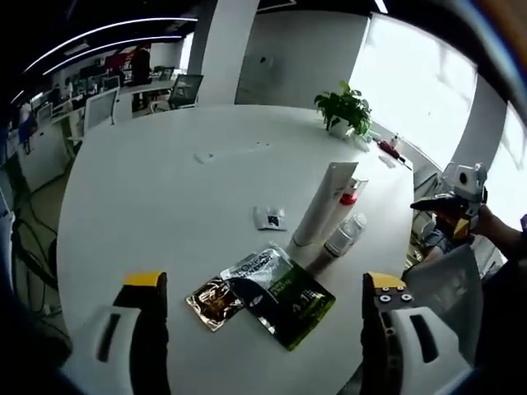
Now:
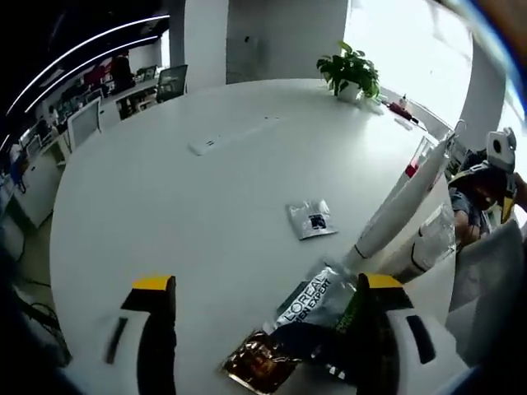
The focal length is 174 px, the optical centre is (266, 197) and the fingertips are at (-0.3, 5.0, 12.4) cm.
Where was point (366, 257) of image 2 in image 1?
[299, 245]
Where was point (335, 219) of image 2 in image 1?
[288, 223]
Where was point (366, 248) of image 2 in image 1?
[300, 239]
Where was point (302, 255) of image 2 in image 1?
[256, 238]
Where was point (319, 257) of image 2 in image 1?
[268, 242]
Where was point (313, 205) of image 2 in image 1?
[273, 210]
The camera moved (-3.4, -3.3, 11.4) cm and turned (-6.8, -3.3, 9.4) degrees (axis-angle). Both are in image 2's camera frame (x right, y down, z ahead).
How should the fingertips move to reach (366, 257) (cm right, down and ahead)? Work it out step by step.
Match in image 1: (299, 245)
Lens distortion: too large to triangulate
Estimated depth ≈ 16.4 cm
Right of the camera ≈ 11.3 cm
Down from the camera ≈ 6.8 cm
From the fingertips = (right, down, depth) - fingertips = (11.3, 6.8, 16.4) - (-0.3, 5.0, 12.4) = (11.6, 1.8, 4.0) cm
If I closed now, would that point be between the fingertips? no
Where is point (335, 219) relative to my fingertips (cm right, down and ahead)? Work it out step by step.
Match in image 1: (288, 223)
Lens distortion: too large to triangulate
Estimated depth ≈ 23.9 cm
Right of the camera ≈ 10.0 cm
Down from the camera ≈ 3.1 cm
From the fingertips = (right, down, depth) - fingertips = (10.0, 3.1, 23.9) - (-0.3, 5.0, 12.4) = (10.3, -1.9, 11.5) cm
If I closed now, would that point be between the fingertips? no
